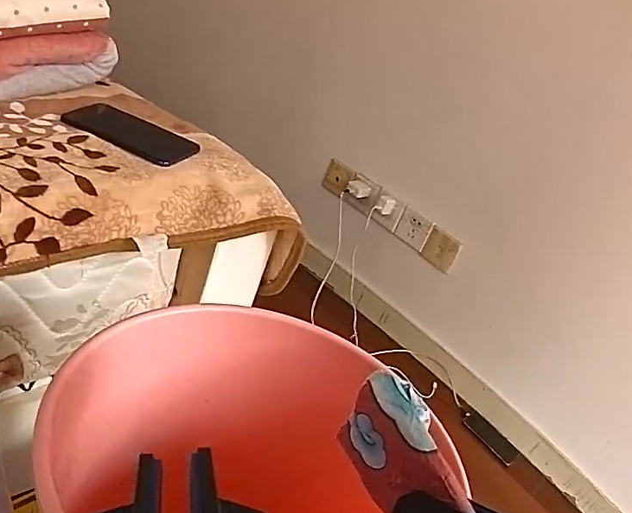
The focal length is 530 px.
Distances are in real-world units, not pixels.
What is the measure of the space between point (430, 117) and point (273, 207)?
2.720 feet

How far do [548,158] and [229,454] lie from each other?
104.2 centimetres

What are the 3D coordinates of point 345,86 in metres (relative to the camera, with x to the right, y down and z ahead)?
(0.097, -0.460, 1.406)

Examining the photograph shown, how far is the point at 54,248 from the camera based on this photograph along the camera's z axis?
1.309 ft

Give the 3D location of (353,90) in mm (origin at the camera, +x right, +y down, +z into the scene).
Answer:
(116, -446, 1394)

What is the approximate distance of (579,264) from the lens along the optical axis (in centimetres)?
111.8

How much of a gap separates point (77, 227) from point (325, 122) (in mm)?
1126

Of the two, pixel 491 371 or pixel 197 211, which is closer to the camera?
pixel 197 211

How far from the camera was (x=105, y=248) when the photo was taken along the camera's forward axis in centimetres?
44.1

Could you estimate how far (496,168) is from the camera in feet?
3.943

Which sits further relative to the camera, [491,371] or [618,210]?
[491,371]

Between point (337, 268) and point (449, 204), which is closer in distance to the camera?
point (449, 204)

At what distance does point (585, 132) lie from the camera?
3.504 ft

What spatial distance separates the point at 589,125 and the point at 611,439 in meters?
0.704

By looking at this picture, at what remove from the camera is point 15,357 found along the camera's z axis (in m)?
0.430

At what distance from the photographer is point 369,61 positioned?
1.350m

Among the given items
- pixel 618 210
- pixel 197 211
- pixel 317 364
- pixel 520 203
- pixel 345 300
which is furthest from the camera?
pixel 345 300

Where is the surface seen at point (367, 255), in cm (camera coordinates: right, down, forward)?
(13.8, -0.5, 143.9)

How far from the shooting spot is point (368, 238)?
1431 millimetres

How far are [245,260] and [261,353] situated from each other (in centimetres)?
28.3

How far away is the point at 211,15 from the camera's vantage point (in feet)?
5.405

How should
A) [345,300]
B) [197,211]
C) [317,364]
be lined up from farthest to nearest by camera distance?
[345,300] > [197,211] > [317,364]

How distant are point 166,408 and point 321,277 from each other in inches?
46.41
